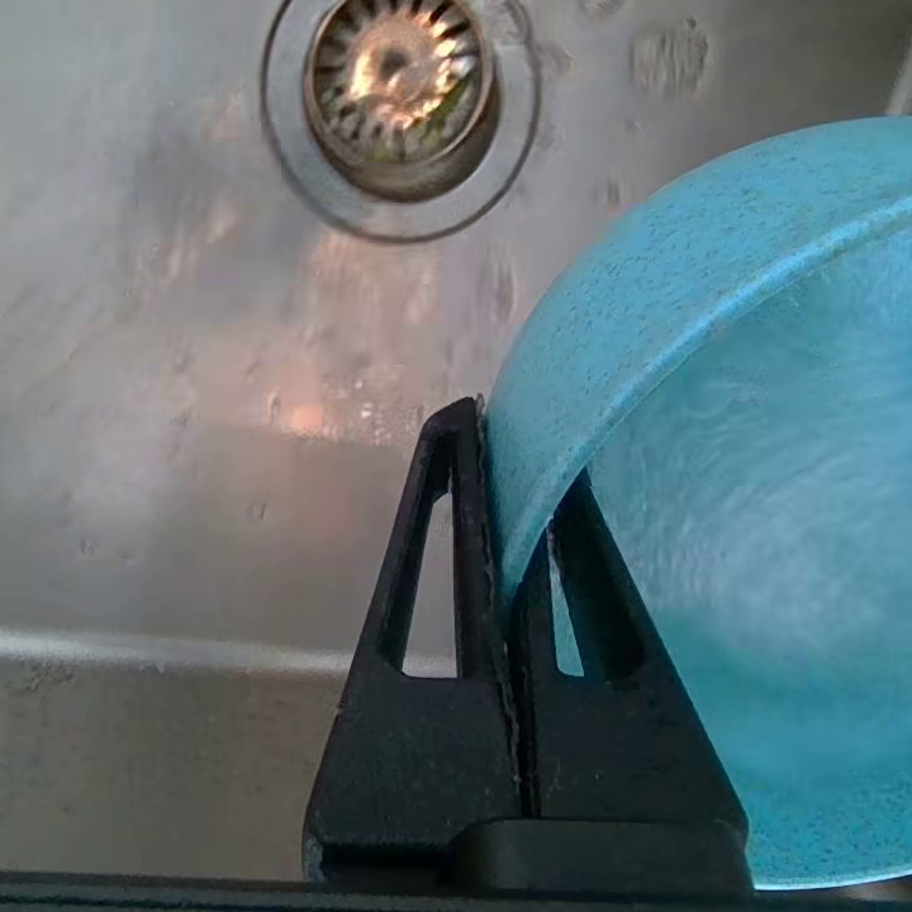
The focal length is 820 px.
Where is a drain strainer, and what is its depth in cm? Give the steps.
Location: (399, 86)
Opposite edges: (266, 119), (535, 119)
Apparent size = 535 − 266 = 269 px
Physical size ≈ 11.1 cm
Depth = focal length × physical size ÷ apparent size = 820 × 11.1 ÷ 269 = 33.8 cm
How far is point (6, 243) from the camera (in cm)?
30.7
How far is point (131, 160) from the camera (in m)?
0.309
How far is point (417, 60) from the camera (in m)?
0.321
